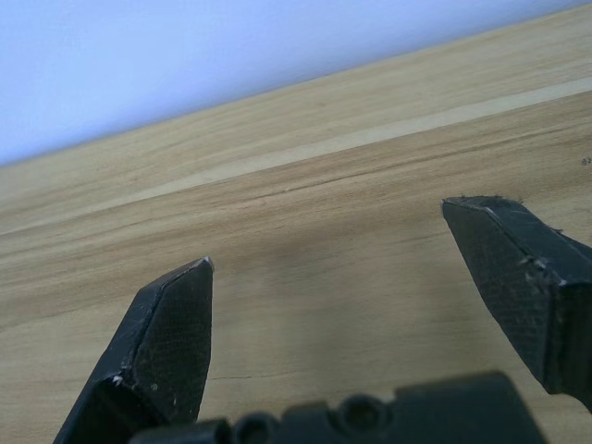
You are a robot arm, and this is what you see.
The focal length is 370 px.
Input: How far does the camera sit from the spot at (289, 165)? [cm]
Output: 16.9
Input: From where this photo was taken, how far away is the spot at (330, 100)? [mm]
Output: 187
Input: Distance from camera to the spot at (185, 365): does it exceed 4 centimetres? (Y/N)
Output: Y
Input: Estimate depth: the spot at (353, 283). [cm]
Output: 12.8
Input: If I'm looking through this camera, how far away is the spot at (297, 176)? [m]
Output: 0.165
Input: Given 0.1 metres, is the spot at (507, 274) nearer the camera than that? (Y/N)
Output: Y
